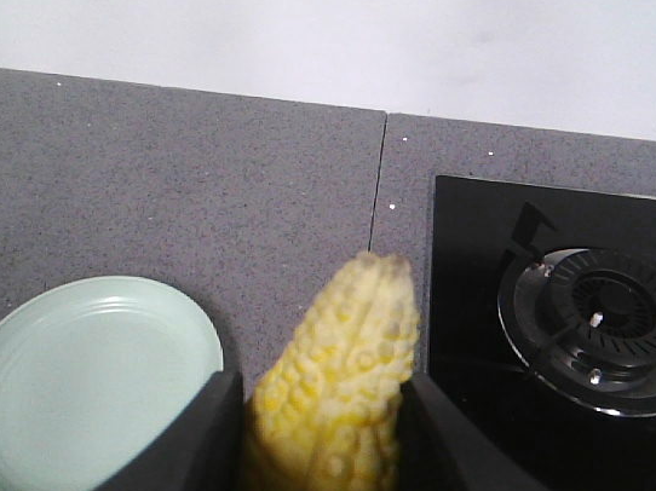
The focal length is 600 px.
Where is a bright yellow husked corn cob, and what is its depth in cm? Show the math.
Pixel: (317, 472)
Opposite edges: (246, 410), (395, 422)
Size in pixels = √((395 - 246)² + (422 - 410)²) = 149 px
Physical size ≈ 2.8 cm
Distance = focal length × physical size / size in pixels = 600 × 2.8 / 149 = 11.3 cm
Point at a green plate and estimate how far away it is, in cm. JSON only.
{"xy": [81, 376], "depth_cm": 48.1}
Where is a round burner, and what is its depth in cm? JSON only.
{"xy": [603, 324], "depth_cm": 50.1}
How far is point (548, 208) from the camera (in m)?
0.61
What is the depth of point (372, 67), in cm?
67.6
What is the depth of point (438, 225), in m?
0.60
